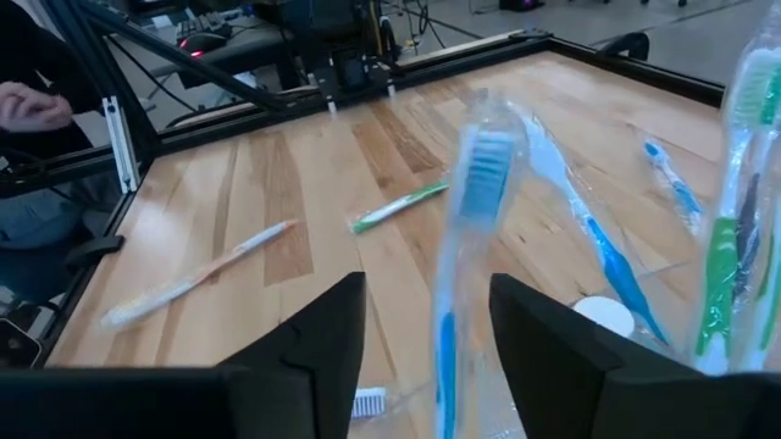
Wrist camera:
**How much approach distance remains between the fingertips and the plastic-wrapped toothbrush at 483,177? Tell me briefly.**
The plastic-wrapped toothbrush at 483,177 is 1.2 cm ahead.

**Is the plastic-wrapped toothbrush at 483,177 right of the gripper or left of it? Tell me briefly.**
Going by the photo, right.

**how far up or down should you move the gripper, in its own frame, to line up on the plastic-wrapped toothbrush at 483,177? Tell me briefly.**
Moving 2.8 cm up aligns it.

